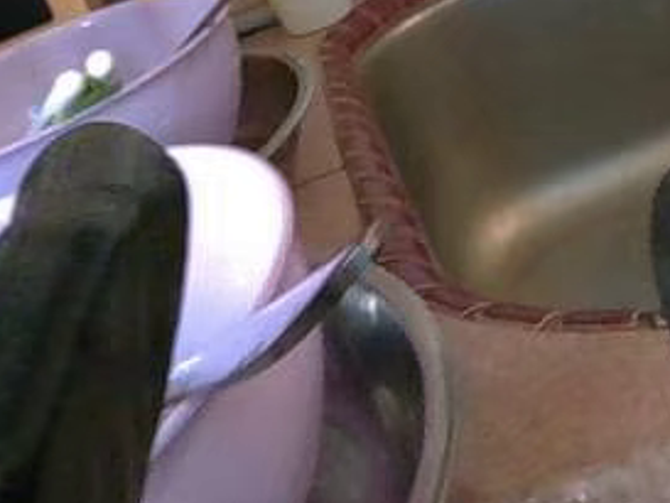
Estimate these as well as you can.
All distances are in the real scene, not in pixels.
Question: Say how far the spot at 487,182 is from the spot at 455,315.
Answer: 28.3 cm

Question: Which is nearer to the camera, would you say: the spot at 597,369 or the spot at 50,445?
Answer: the spot at 50,445

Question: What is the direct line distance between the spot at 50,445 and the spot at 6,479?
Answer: 0.4 cm

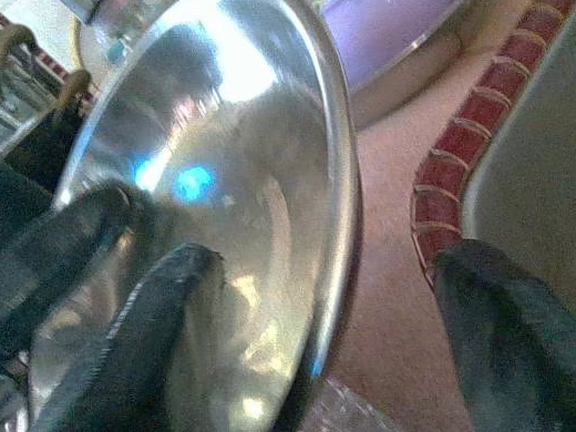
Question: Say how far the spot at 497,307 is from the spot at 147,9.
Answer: 37.5 cm

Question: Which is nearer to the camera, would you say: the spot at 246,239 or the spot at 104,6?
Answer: the spot at 246,239

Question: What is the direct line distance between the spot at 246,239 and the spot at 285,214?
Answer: 1.9 cm

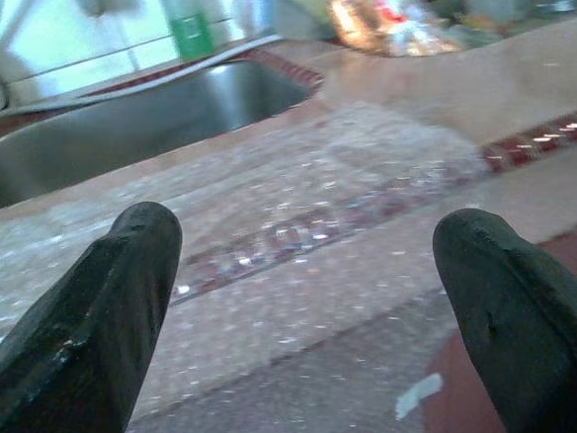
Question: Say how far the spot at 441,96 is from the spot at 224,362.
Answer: 23.7 cm

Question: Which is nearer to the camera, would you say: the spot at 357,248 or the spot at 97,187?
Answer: the spot at 357,248

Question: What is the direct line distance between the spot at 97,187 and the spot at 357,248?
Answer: 19.5 cm

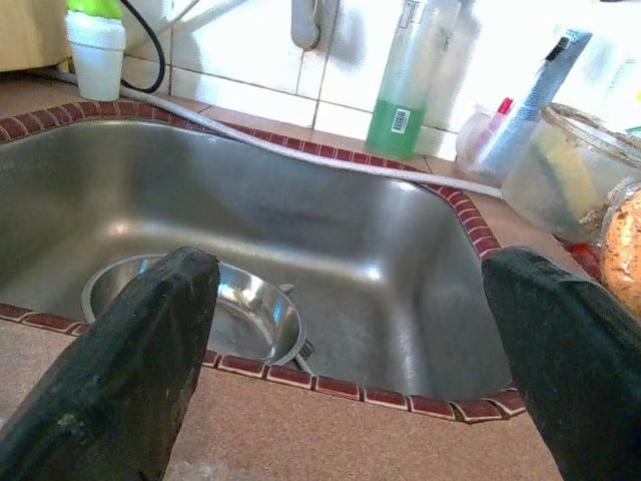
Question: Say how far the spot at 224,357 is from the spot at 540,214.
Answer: 33.1 cm

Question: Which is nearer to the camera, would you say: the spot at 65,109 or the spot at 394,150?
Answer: the spot at 65,109

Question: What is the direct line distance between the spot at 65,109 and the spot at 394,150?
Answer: 35.1 cm

